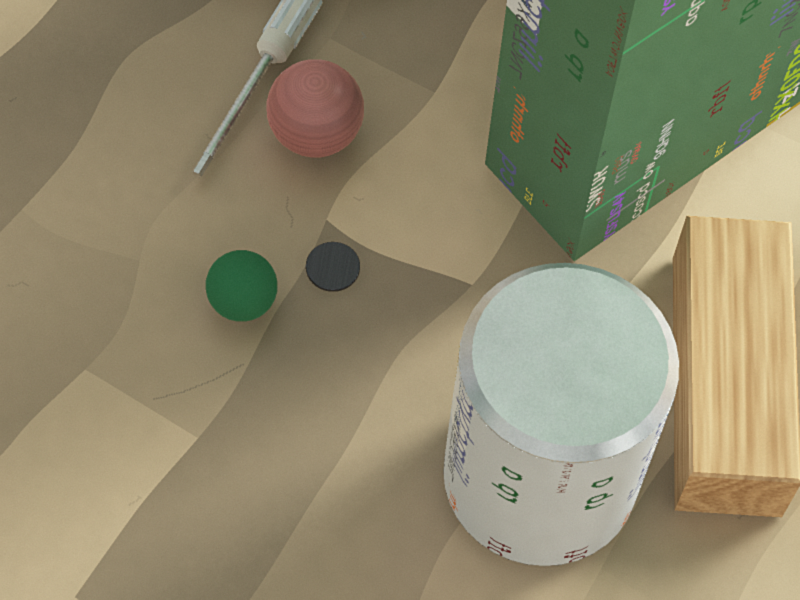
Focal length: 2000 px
Prompt: the ball at (315,108) vs the point at (570,394), which is further away
Response: The ball at (315,108).

Prompt: How far does the ball at (315,108) sit from the can at (556,411) in mm?
Response: 197 mm.

Prompt: Give me the range from the camera to the can at (556,411). (in mm)
Response: 660 mm.

Prompt: How far is the point at (593,311) away from the block at (735,368) in mm?
Response: 97 mm.

Prompt: Checking: how far is the point at (682,240) from my camera right now in mm?
Response: 787 mm.

Prompt: Which one's further back, the point at (351,358) or the point at (593,311)?
Response: The point at (351,358).

Prompt: Not the pixel distance, the real one: how far is the point at (515,260) from the point at (560,401) in mm?
Response: 157 mm.

